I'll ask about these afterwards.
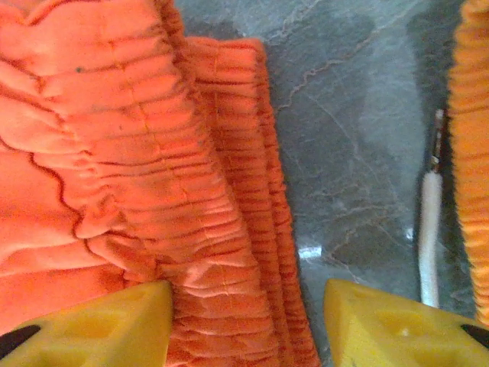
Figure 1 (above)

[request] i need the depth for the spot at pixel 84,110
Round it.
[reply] ~7 cm
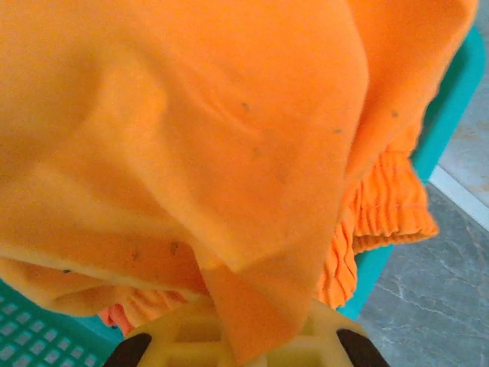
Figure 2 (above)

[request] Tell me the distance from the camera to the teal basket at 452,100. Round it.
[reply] ~18 cm
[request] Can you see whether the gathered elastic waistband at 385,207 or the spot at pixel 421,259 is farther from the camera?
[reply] the spot at pixel 421,259
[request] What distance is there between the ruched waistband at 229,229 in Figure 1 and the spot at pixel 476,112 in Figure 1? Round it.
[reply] ~6 cm
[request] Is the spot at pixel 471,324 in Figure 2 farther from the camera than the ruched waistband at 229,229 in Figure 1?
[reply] yes
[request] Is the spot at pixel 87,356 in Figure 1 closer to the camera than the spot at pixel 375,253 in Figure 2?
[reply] yes
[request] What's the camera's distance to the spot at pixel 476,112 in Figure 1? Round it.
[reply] ~7 cm
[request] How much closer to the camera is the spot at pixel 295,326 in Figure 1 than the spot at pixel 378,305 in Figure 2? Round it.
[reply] 16 cm
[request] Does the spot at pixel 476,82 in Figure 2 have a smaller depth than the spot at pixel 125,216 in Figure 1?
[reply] no
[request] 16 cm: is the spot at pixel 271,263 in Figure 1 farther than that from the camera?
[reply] no
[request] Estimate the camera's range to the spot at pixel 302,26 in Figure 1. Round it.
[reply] ~8 cm
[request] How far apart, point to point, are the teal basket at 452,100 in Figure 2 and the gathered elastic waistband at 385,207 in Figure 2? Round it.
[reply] ~9 cm
